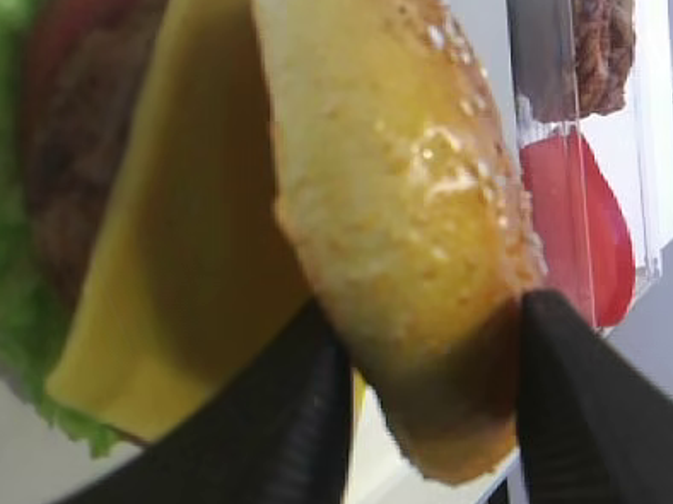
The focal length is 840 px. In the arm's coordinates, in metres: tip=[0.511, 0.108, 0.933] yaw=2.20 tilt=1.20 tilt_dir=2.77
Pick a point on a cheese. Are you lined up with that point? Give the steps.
Cheese: at (175, 265)
Going straight down, the gripper lands at: (433, 383)
Gap right in the picture ≈ -0.019 m
Gap up in the picture ≈ 0.018 m
Picture right, in the arm's axes = (cos(yaw), sin(yaw)) = (cos(2.20), sin(2.20)) = (-0.589, 0.808)
Picture up, in the arm's axes = (-sin(yaw), cos(yaw)) = (-0.808, -0.589)
Move = gap right × picture right + gap up × picture up = -0.019 × (-0.589, 0.808) + 0.018 × (-0.808, -0.589) = (-0.003, -0.026) m
New position = tip + move = (0.511, 0.108) + (-0.003, -0.026) = (0.508, 0.082) m
Distance to move = √((-0.003)² + (-0.026)²) = 0.026 m
Lined up (within 0.02 m)? 0.026 ≥ 0.02, so no
